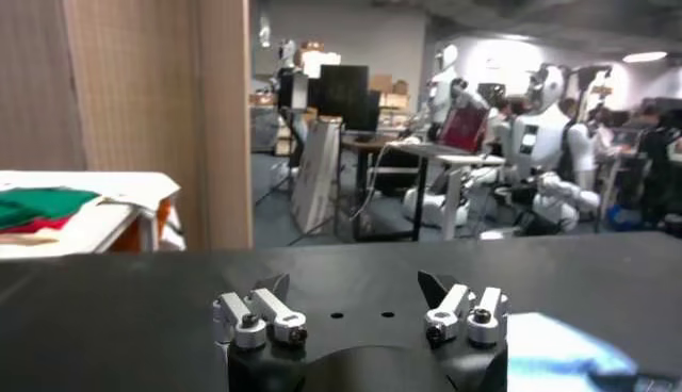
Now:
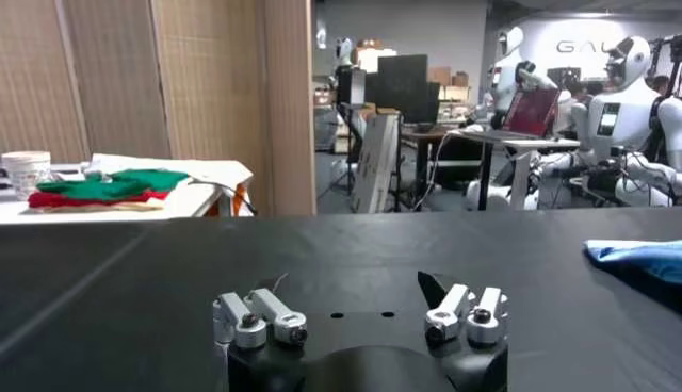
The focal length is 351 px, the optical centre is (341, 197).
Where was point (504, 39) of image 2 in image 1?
[441, 56]
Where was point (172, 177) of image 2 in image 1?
[74, 198]
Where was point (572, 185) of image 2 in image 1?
[498, 195]
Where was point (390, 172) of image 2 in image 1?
[330, 180]
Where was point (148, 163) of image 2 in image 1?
[46, 179]
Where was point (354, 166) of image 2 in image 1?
[295, 171]
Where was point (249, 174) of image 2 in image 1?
[176, 187]
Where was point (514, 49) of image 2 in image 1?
[449, 65]
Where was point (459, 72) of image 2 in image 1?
[400, 81]
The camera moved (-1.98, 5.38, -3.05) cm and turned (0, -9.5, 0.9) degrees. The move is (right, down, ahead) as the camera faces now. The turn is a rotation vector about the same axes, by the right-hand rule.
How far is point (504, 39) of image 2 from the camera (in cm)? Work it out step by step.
In image 1: (441, 56)
Lens distortion: small
With the camera's turn undone = (441, 56) rotated by (0, 9.5, -0.9) degrees = (505, 45)
Parallax in y = 45 − 39 = 6 px, too small to triangulate
Depth ≈ 272.2 cm
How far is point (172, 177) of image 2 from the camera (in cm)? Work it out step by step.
In image 1: (74, 198)
Lens distortion: small
With the camera's turn undone = (74, 198) rotated by (0, 9.5, -0.9) degrees = (156, 201)
Parallax in y = 201 − 177 = 24 px
Pixels from centre = 201 − 197 = 4 px
Depth = (focal length × move down − pixels from centre × move ahead) / parallax = (351 × 5.38 − 4 × (-3.05)) / 24 = (1888.38 − (-12.2)) / 24 = 1900.58 / 24 = 79.2 cm
